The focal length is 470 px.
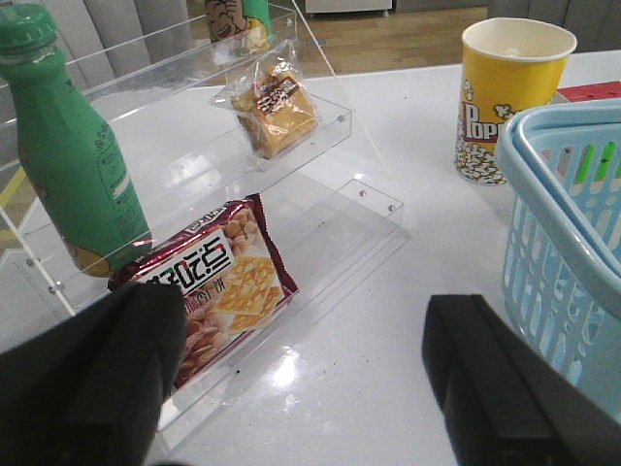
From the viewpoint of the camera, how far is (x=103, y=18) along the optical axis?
1.401 m

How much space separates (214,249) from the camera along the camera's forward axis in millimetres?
401

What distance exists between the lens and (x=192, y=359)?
406mm

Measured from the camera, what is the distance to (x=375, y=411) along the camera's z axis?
402 millimetres

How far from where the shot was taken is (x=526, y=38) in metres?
0.566

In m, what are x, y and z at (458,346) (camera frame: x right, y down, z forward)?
(0.027, 0.025, 0.089)

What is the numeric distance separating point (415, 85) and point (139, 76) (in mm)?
555

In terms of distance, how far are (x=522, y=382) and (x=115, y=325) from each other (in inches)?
2.93

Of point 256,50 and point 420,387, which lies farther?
point 256,50

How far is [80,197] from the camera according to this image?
1.134ft

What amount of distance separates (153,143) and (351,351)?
473mm

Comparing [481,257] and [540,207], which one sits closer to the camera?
[540,207]

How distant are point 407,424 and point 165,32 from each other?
1.428 ft

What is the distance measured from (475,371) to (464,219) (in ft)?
1.698

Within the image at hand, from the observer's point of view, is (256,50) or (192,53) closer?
(192,53)

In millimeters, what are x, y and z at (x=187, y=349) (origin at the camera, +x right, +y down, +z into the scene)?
(-103, 116, 400)

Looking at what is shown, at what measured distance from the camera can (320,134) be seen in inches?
20.63

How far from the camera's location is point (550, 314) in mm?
375

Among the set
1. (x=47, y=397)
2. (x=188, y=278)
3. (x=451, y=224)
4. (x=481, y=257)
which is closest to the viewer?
(x=47, y=397)

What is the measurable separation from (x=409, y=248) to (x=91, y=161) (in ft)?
1.140

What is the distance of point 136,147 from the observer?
73.7 centimetres

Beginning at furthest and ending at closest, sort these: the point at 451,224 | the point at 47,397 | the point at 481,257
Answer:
the point at 451,224 > the point at 481,257 > the point at 47,397

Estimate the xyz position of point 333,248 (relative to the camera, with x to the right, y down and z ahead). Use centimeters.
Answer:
(2.6, 4.3, 55.2)
